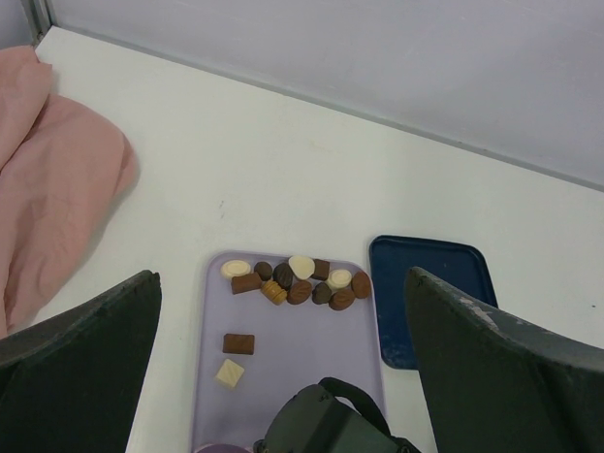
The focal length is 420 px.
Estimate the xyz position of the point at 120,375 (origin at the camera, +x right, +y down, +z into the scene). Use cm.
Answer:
(-4.9, 4.0, 11.0)

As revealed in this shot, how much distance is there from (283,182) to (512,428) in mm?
547

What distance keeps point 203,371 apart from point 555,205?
2.164ft

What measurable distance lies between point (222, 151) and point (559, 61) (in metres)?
0.513

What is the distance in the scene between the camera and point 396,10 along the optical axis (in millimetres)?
581

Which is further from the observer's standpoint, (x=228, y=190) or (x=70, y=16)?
(x=70, y=16)

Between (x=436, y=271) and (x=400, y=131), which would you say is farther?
(x=400, y=131)

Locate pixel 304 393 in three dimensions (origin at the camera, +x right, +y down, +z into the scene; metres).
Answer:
(0.001, 0.103, 0.258)

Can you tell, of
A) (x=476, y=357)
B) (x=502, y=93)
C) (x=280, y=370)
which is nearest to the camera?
(x=476, y=357)

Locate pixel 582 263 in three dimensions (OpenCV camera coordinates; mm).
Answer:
(461, 61, 702)

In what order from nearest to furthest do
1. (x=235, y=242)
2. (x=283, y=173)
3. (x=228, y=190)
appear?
(x=235, y=242)
(x=228, y=190)
(x=283, y=173)

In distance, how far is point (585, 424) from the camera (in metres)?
0.061

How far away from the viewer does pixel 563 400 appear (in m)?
0.065

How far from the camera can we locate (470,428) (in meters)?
0.097

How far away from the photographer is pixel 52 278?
0.442m

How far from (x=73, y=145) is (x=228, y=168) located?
0.201m

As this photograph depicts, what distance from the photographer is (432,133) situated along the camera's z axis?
0.757m

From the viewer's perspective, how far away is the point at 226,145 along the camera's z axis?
617mm

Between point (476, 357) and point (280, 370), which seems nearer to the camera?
point (476, 357)

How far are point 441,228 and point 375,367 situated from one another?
251 millimetres

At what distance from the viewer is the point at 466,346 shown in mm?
99

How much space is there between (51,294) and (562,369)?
495 millimetres

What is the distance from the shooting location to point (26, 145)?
46.8cm
